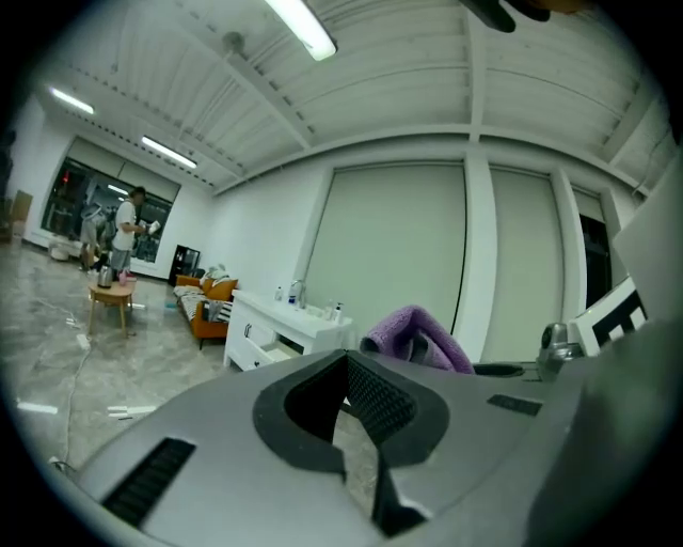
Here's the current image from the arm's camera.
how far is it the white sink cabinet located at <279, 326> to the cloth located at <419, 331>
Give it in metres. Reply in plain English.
Measured in 3D, the distance from the white sink cabinet located at <279, 326> to the cloth located at <419, 331> is 1.08m.
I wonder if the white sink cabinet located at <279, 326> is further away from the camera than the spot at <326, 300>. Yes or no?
no
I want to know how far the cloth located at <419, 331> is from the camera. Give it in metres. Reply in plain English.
In this image, the depth of the cloth located at <419, 331> is roughly 0.13m.
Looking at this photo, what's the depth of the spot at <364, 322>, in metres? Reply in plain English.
The range from the camera to the spot at <364, 322> is 1.43m.
